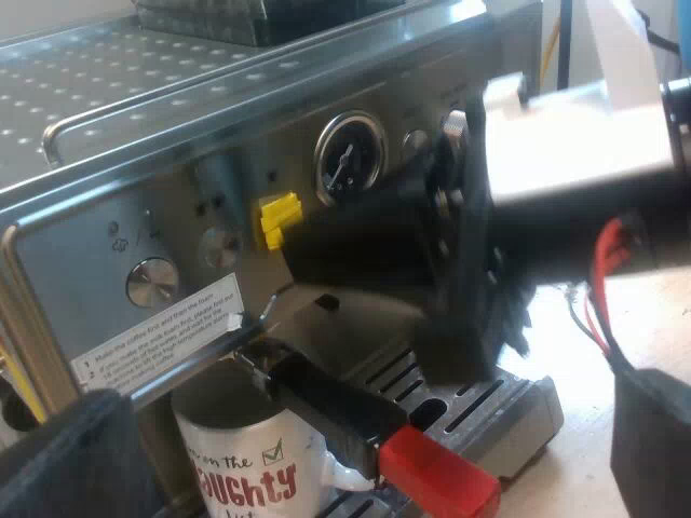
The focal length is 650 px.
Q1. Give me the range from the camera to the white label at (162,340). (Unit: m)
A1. 0.248 metres

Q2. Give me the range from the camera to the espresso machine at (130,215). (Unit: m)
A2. 0.222 metres

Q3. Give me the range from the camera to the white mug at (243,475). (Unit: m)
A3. 0.359 metres

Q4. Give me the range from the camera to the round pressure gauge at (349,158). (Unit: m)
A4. 0.291 metres

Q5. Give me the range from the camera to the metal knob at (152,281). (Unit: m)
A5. 0.237 metres

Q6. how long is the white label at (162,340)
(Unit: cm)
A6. 6.7 centimetres

